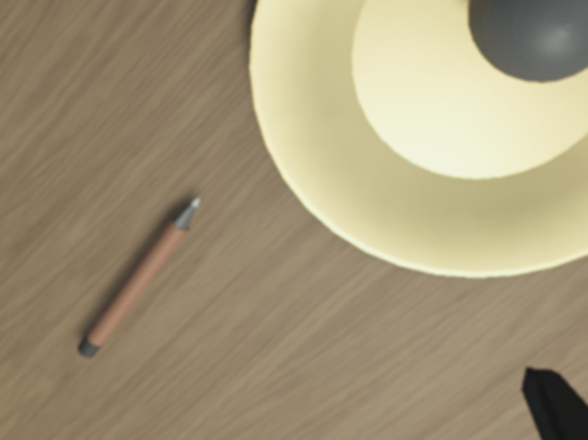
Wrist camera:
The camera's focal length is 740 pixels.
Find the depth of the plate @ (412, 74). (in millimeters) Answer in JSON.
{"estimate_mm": 387}

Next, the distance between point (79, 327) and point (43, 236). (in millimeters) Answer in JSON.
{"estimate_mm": 68}

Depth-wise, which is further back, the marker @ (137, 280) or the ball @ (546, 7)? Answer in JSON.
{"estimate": "marker"}

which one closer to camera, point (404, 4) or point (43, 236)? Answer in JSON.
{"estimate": "point (404, 4)"}

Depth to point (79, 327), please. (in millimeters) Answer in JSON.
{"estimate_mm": 472}

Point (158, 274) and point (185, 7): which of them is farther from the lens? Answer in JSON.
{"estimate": "point (158, 274)"}

